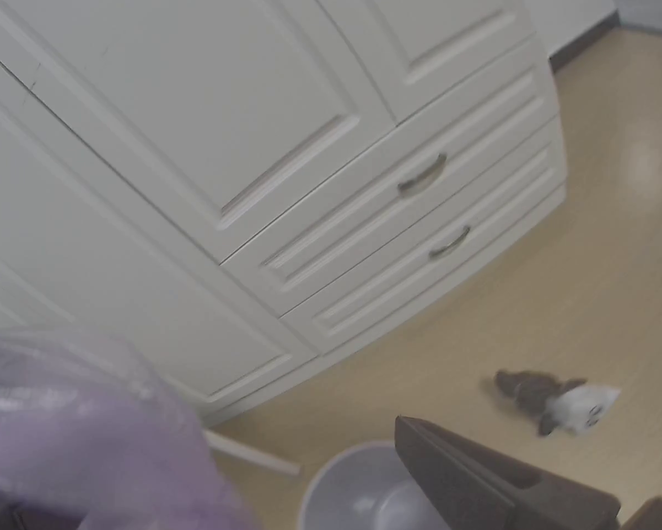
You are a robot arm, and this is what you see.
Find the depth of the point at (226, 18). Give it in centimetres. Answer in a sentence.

The point at (226, 18) lies at roughly 30.4 cm from the camera.

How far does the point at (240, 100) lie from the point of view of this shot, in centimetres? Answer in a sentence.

In this image, the depth of the point at (240, 100) is roughly 37.0 cm.

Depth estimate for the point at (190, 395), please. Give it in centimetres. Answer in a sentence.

The distance from the camera to the point at (190, 395) is 67.3 cm.

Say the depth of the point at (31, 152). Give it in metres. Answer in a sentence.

The point at (31, 152) sits 0.275 m from the camera.

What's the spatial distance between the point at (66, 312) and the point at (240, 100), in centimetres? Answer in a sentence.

A straight line from the point at (66, 312) to the point at (240, 100) would be 55.4 cm long.

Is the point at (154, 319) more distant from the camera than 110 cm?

no

